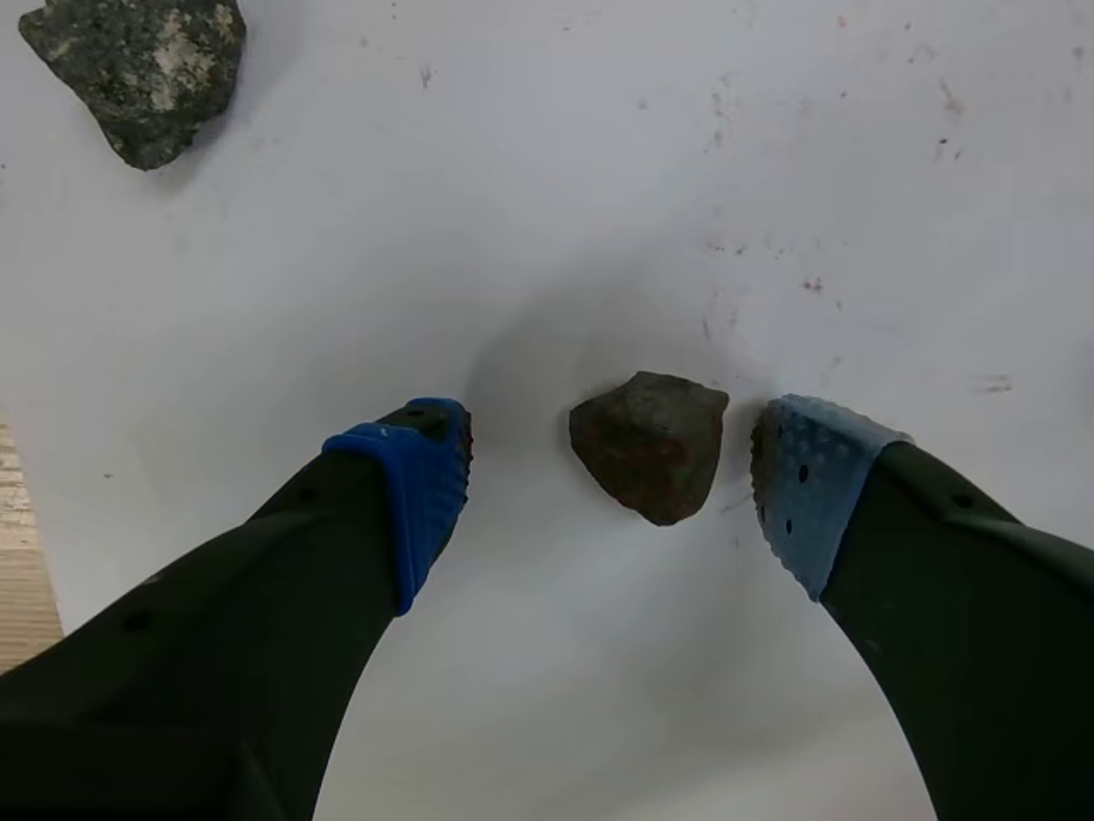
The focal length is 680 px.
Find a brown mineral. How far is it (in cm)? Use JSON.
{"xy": [653, 442], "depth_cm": 10.0}
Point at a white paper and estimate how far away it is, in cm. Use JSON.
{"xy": [891, 189], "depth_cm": 10.1}
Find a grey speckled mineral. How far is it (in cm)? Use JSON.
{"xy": [137, 67], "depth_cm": 8.5}
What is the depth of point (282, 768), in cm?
8.1
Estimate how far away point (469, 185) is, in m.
0.104
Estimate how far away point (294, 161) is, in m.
0.104
